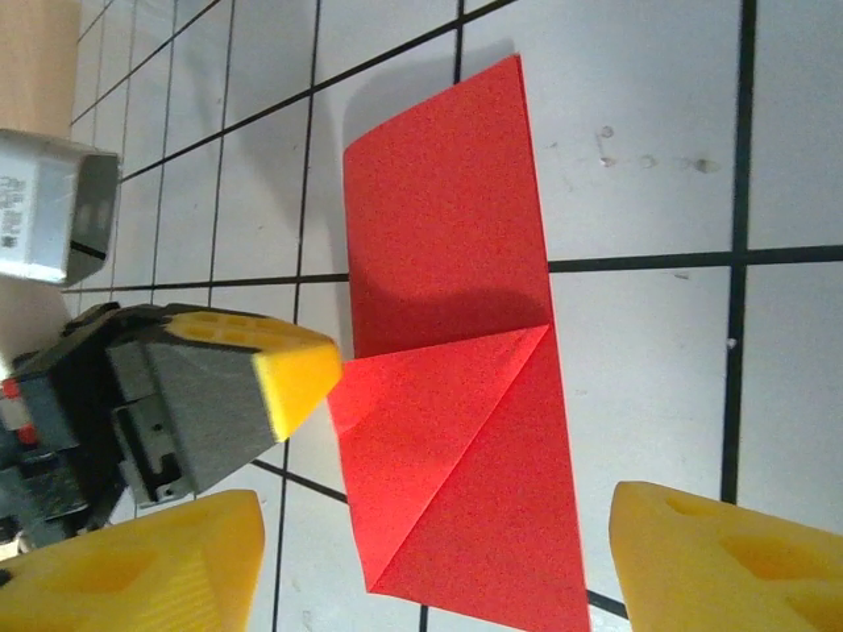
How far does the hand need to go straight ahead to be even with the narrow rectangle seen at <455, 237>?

Around 12.4 centimeters

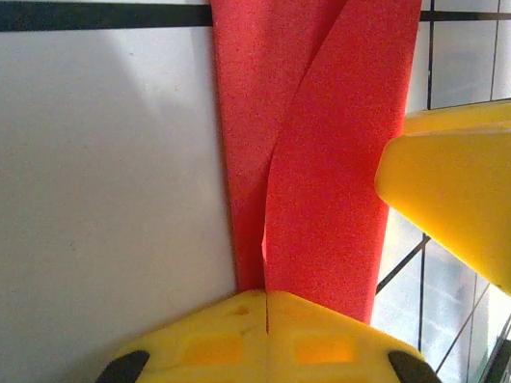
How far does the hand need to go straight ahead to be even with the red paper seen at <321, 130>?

Around 2.0 centimeters

